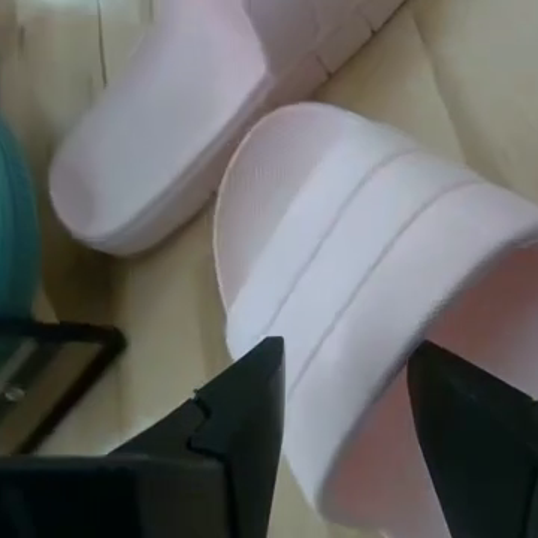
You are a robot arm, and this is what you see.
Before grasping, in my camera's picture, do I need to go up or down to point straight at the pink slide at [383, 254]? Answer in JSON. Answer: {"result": "up"}
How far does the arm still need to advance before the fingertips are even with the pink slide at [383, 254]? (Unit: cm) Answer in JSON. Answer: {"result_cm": 1.1}
